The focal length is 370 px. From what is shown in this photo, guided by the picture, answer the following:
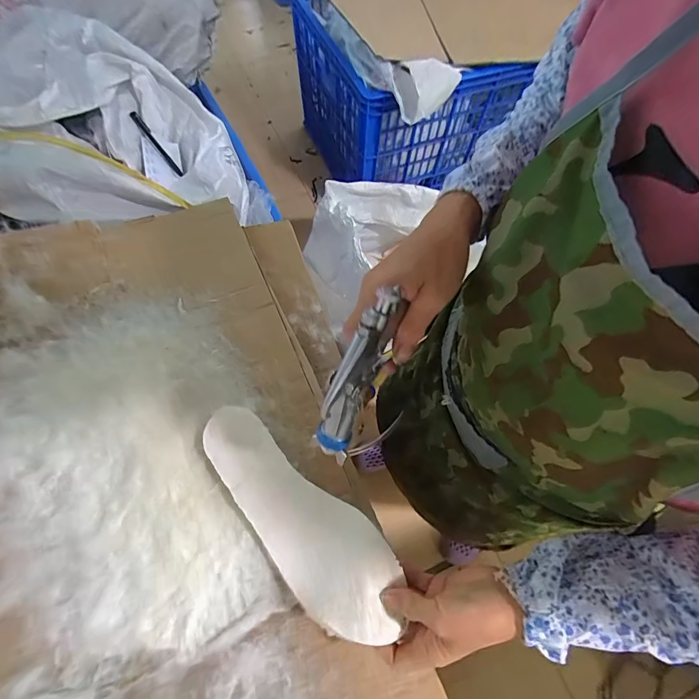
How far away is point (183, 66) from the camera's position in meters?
0.988

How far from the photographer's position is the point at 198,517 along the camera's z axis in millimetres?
372

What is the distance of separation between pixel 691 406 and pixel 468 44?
1786 mm

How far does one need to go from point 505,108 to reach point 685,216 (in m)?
1.406

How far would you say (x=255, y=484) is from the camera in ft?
1.230

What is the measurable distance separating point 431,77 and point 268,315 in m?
0.958

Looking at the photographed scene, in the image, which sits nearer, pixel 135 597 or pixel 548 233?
pixel 548 233

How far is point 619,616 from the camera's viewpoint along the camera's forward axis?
0.254 metres

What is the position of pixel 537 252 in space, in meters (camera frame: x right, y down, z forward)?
(0.114, -0.058, 0.228)

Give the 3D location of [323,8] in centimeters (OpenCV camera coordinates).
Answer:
(-9.8, -122.9, 137.4)

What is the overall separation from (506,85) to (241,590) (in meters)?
1.496

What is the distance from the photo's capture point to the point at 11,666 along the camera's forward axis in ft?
0.989

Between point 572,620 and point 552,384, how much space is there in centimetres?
18.3

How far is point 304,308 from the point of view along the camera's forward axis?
0.520m

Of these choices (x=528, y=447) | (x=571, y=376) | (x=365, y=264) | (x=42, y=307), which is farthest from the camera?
(x=365, y=264)

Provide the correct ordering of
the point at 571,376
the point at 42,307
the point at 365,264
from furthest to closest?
the point at 365,264
the point at 42,307
the point at 571,376

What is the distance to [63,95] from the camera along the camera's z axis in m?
0.631

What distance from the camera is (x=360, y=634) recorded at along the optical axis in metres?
0.304

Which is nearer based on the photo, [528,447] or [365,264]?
[528,447]

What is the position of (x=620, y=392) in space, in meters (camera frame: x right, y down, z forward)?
(0.136, 0.022, 0.186)

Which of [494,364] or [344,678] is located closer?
[494,364]

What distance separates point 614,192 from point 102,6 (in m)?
1.180

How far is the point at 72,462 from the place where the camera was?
0.390m
